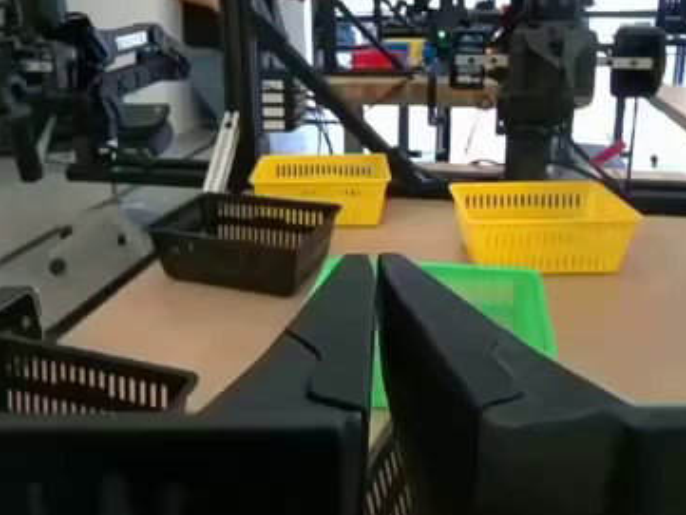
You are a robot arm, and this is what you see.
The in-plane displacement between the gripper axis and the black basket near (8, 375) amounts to 213 mm to the left and 191 mm down.
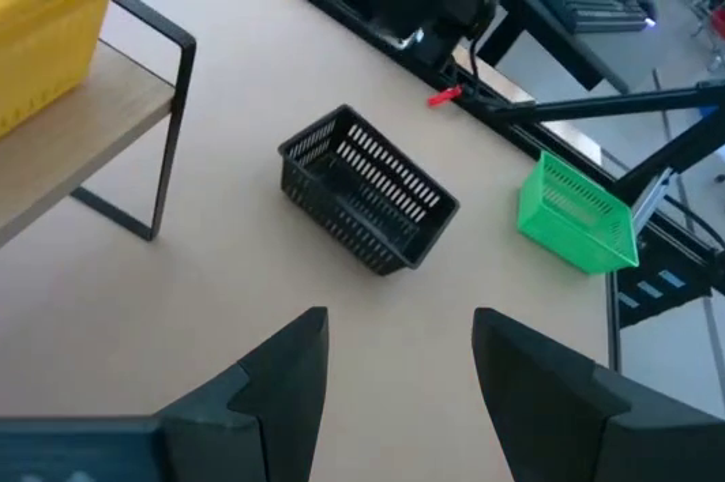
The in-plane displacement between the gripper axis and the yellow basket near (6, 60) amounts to 138 mm to the left and 66 mm up.
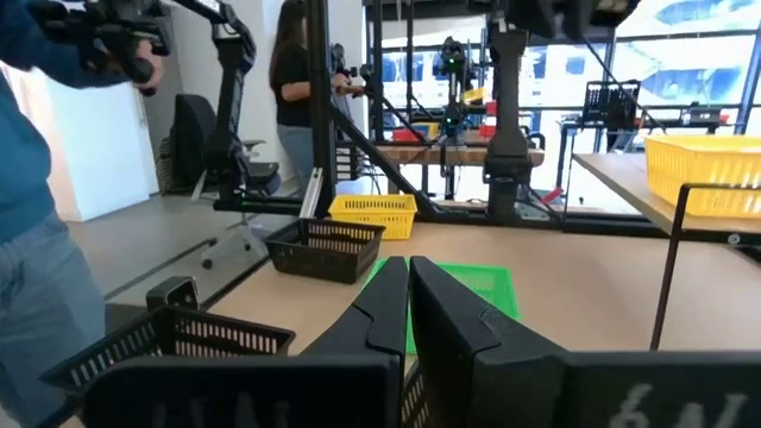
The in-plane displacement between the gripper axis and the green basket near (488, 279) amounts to 113 mm to the right and 171 mm down.
